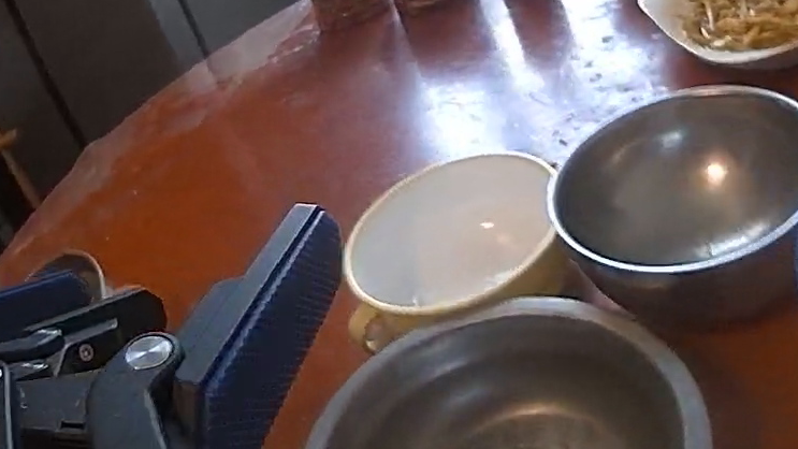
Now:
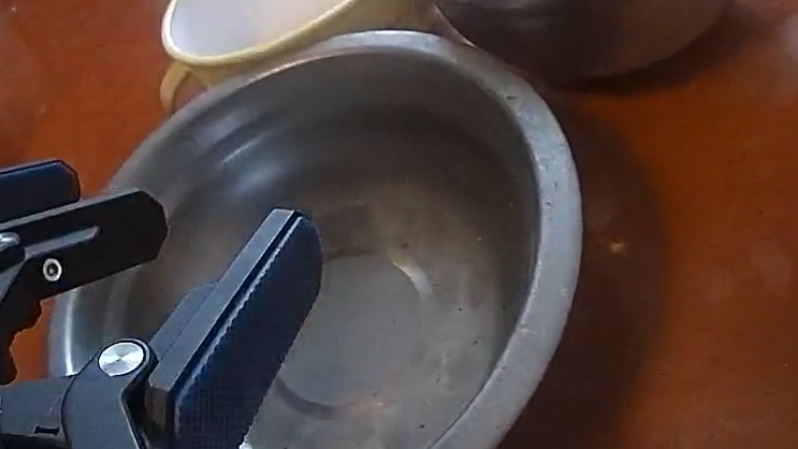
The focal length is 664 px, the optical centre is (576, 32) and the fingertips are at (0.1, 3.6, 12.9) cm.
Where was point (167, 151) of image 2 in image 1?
[374, 384]
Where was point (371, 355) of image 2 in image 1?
out of view
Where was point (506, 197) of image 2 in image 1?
[648, 417]
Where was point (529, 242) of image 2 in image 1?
out of view
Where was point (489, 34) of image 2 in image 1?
[631, 303]
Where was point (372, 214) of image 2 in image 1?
[540, 426]
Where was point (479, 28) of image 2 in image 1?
[623, 297]
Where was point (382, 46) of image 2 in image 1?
[549, 313]
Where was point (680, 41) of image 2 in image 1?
[770, 295]
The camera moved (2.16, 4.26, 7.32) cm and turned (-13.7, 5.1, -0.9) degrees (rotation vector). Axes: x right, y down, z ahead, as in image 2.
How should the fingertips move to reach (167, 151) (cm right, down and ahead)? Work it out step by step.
In image 1: (374, 384)
Lens distortion: too large to triangulate
Depth by eye: about 17.0 cm
Right of the camera: about -12.3 cm
Down from the camera: about 3.6 cm
Offset = (right, down, depth) - fingertips = (-12.3, 3.6, 17.0) - (0.1, 3.6, 12.9) = (-12.4, 0.0, 4.1) cm
Is that point where the fingertips would close? no
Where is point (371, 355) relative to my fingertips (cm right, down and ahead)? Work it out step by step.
In image 1: out of view, so can't triangulate
Depth by eye: about 15.3 cm
Right of the camera: about -5.4 cm
Down from the camera: about 8.4 cm
Offset = (right, down, depth) - fingertips = (-5.4, 8.4, 15.3) - (0.1, 3.6, 12.9) = (-5.5, 4.8, 2.4) cm
Is that point where the fingertips would close? no
